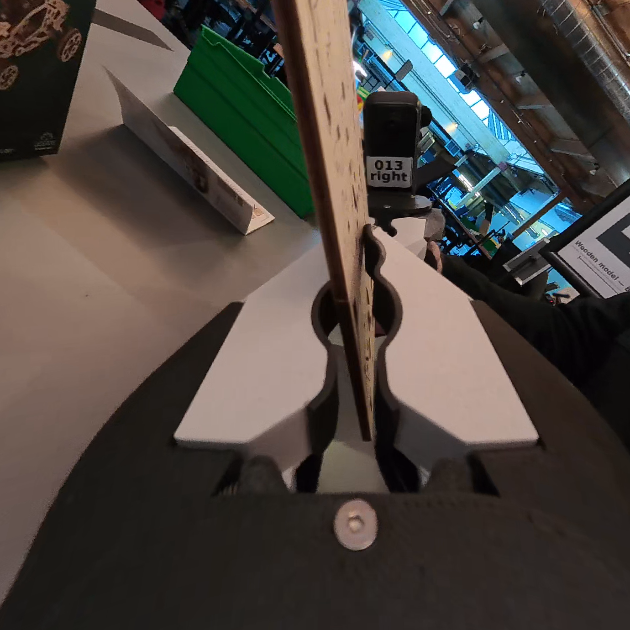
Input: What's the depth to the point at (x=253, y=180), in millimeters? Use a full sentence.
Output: The range from the camera to the point at (x=253, y=180) is 534 mm.
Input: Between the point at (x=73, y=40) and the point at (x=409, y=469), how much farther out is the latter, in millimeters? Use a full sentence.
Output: The difference in camera distance, the point at (x=409, y=469) minus the point at (x=73, y=40), is 97 mm.
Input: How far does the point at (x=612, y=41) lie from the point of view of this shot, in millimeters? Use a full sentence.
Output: The point at (x=612, y=41) is at a depth of 2856 mm.
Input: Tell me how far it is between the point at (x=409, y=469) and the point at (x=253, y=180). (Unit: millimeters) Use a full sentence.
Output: Measured point to point, the point at (x=409, y=469) and the point at (x=253, y=180) are 426 mm apart.
